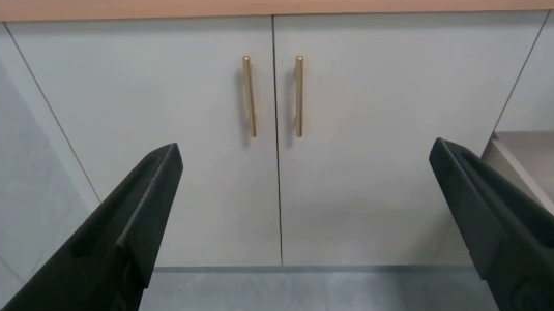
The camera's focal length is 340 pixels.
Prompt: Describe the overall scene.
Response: The view faces a closed pair of pale cupboard doors with brass-coloured handles, beneath an orange-brown top. The floor in front is grey, and what looks like an open drawer is partly visible at the right. Two dark gripper fingers reach in from the left and right sides.

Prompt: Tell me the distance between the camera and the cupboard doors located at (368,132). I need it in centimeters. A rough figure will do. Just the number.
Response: 63

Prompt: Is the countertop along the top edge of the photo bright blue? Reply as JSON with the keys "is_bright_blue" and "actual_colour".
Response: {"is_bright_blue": false, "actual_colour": "orange-brown"}

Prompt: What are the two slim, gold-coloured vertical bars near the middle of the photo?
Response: Cupboard door handles

